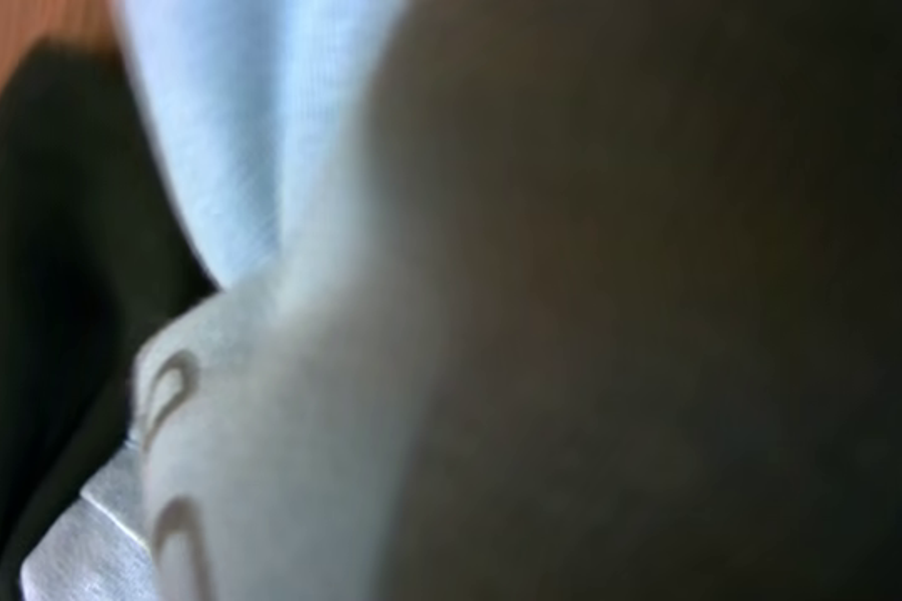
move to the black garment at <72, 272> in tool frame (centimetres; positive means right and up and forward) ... -11.0, 1.1, 7.6
